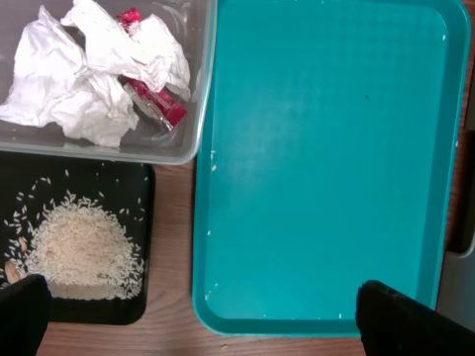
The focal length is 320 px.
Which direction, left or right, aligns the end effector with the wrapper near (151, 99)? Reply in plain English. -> The lateral correction needed for the wrapper near (151, 99) is to the left.
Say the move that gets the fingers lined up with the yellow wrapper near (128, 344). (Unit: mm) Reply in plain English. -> There isn't a yellow wrapper in this view.
